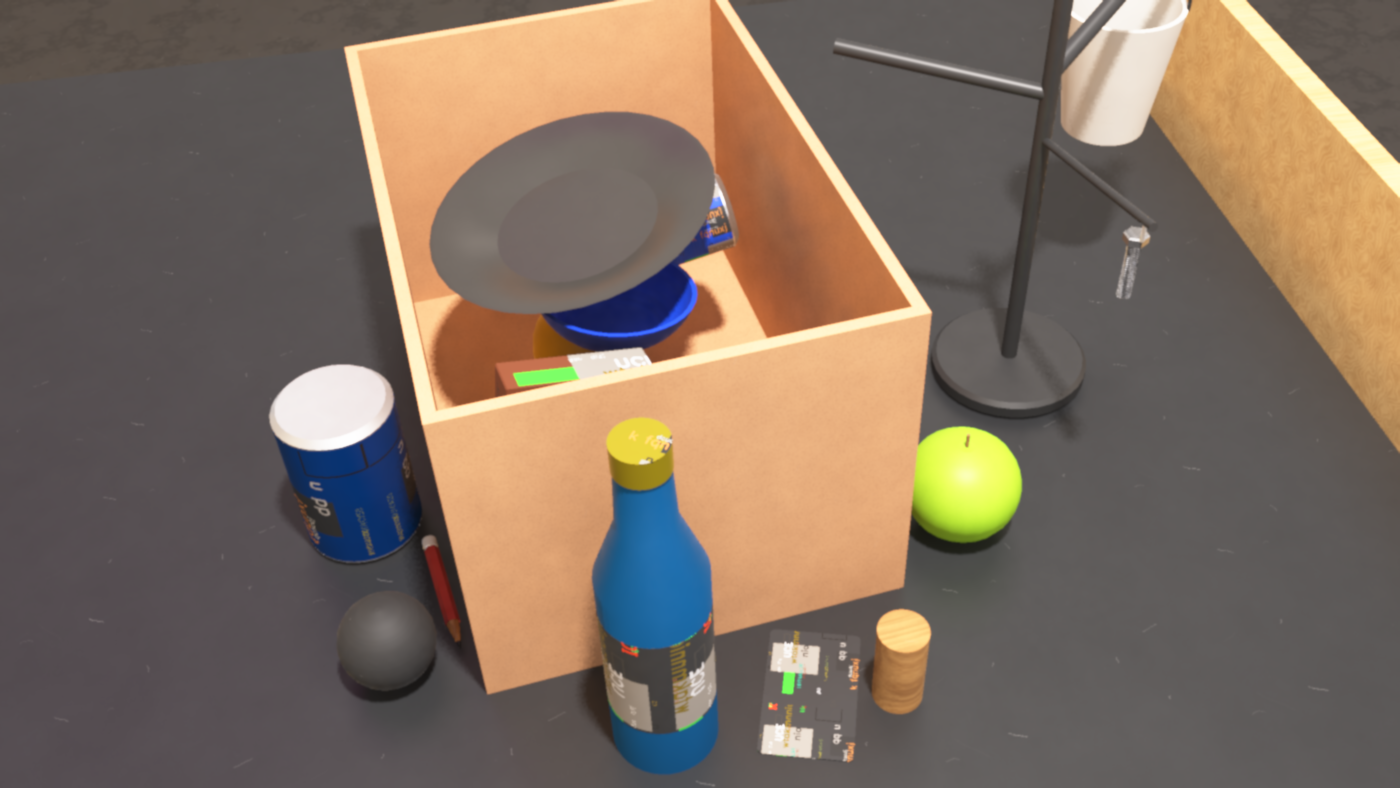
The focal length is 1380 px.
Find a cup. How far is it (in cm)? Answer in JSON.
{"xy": [1119, 70], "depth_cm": 92.1}
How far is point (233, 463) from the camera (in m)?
0.954
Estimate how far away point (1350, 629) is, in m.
0.820
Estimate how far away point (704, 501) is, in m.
0.750
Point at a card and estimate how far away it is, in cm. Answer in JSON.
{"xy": [810, 696], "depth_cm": 79.8}
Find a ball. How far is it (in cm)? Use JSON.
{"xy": [386, 640], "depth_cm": 77.6}
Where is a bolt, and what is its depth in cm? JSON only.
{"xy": [1130, 260], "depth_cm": 77.3}
